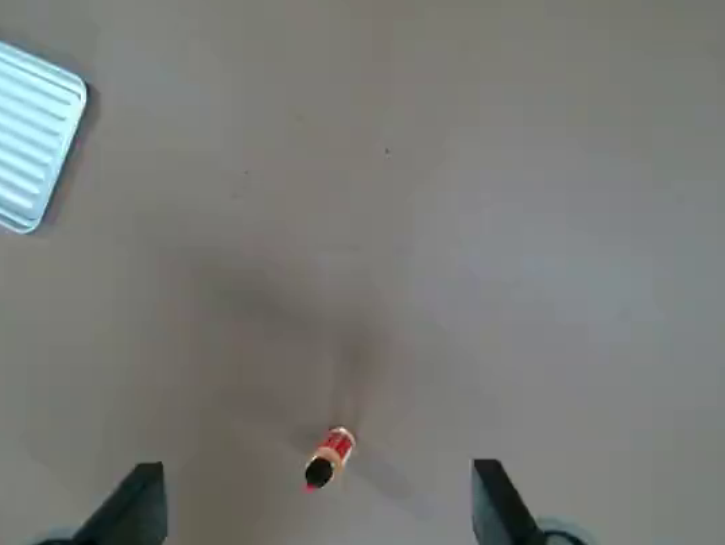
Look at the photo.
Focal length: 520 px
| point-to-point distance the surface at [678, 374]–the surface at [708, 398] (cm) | 3.4 |
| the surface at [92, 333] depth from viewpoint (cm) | 61.2 |
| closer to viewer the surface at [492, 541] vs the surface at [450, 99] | surface at [492, 541] |
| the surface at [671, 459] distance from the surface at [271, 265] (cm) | 44.5 |
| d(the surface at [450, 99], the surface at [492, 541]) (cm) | 49.1 |
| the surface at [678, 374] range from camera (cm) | 50.0 |
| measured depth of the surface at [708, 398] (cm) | 49.5 |
